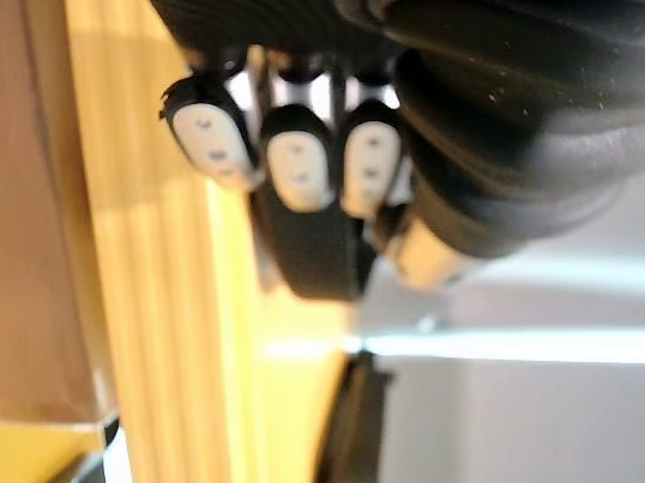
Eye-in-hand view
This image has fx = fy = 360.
Query: Is the spot at pixel (1, 10) or is the spot at pixel (276, 37) the farther one from the camera? Return JSON.
Result: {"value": "spot at pixel (1, 10)"}
Query: Calculate the distance from the spot at pixel (525, 139) to the spot at pixel (200, 119). (Unit: meters) Return JSON.
Result: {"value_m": 0.066}
Query: What distance is the spot at pixel (525, 139) from the camera at? (Unit: meters) Return JSON.
Result: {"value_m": 0.048}
